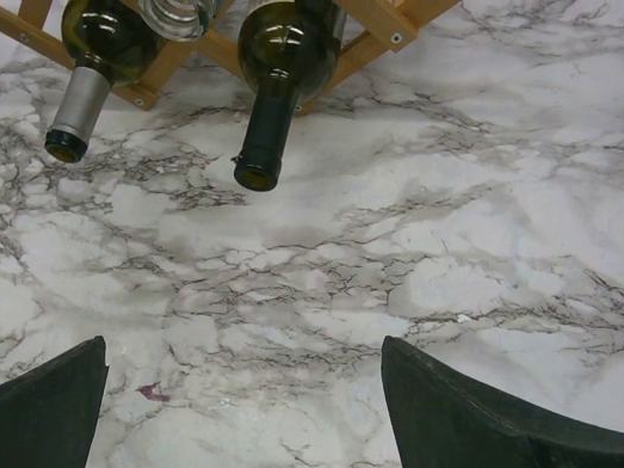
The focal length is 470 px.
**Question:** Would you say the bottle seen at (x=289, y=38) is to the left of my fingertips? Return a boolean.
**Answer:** False

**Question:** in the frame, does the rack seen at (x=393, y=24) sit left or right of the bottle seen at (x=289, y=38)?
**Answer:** Right

